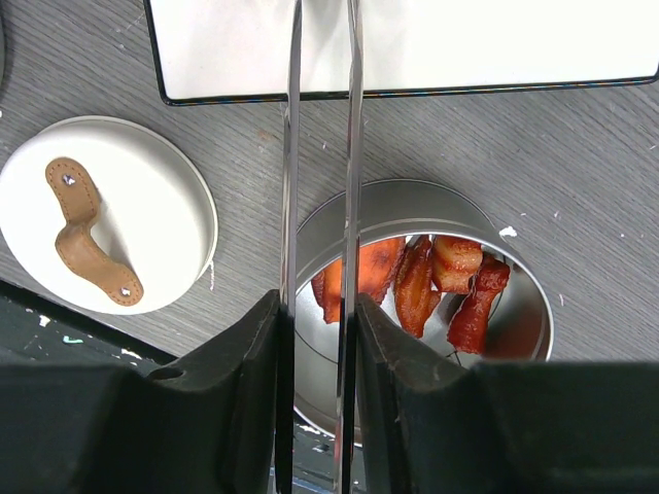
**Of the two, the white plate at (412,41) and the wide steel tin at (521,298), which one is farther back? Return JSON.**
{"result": "wide steel tin"}

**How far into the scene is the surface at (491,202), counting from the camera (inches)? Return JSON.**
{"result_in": 8.8}

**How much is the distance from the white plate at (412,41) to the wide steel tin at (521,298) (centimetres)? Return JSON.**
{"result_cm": 14.7}

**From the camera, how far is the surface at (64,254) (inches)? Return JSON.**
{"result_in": 7.4}

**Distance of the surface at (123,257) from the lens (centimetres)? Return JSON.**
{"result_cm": 20.8}

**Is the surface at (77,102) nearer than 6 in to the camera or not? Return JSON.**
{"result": false}

